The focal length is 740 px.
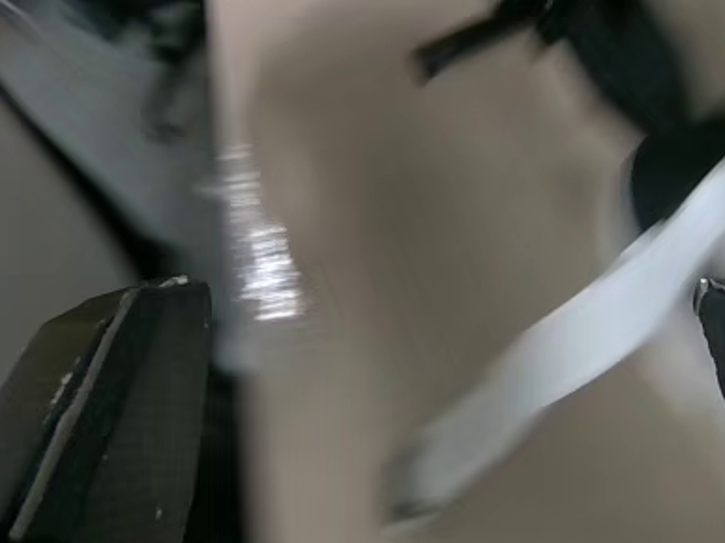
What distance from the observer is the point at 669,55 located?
0.230m

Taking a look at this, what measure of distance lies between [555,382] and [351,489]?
70mm

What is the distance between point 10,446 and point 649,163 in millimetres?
216

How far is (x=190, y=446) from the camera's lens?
0.089 meters

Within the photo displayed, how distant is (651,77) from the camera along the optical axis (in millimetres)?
229

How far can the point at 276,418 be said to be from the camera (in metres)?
0.254

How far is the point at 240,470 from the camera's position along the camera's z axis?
9.77 inches

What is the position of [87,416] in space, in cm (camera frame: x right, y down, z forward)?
(-2.4, 1.2, 6.4)

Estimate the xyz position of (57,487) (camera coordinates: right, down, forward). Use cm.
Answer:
(-2.4, 1.7, 5.9)

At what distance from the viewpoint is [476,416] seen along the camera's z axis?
218 millimetres

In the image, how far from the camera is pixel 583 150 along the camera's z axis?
10.39 inches

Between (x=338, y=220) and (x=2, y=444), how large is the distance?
0.243 m

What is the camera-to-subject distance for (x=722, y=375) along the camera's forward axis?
96 millimetres

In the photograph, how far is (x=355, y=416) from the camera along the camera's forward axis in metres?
0.240

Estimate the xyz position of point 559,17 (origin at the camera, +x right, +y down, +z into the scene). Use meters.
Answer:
(0.065, -0.084, 0.235)
